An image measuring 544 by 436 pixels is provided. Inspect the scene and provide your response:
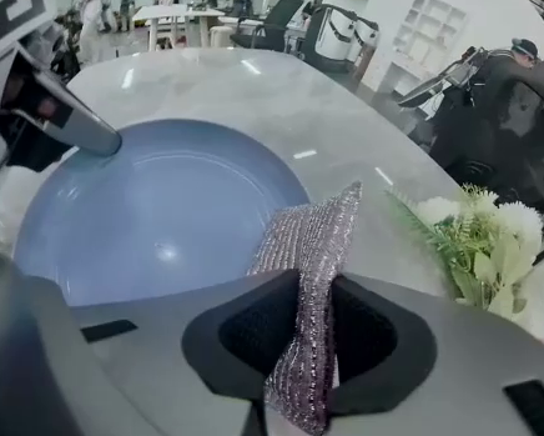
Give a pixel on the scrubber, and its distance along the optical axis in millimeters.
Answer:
(308,267), 105 millimeters

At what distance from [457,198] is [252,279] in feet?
1.171

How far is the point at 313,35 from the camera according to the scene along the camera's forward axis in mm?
2104

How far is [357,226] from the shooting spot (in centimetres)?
18.6

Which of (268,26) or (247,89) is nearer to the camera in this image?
(247,89)

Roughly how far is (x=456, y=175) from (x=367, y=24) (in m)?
3.478

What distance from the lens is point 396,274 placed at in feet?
0.526

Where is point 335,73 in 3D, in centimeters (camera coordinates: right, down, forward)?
(97.7, -242.6, 247.6)

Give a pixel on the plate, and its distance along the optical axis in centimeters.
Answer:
[150, 210], 16.4 centimeters

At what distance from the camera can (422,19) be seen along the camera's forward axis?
129.4 centimetres

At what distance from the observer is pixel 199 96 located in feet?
0.898

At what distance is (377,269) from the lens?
16.3 centimetres

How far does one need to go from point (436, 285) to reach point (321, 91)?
1.381 ft

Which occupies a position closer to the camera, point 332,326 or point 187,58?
point 332,326

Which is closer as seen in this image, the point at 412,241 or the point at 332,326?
the point at 332,326

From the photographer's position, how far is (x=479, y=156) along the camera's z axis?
0.326 meters

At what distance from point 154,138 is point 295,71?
1.334 feet

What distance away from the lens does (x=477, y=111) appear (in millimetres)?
260

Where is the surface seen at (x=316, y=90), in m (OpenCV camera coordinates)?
(0.090, -0.283, 0.353)
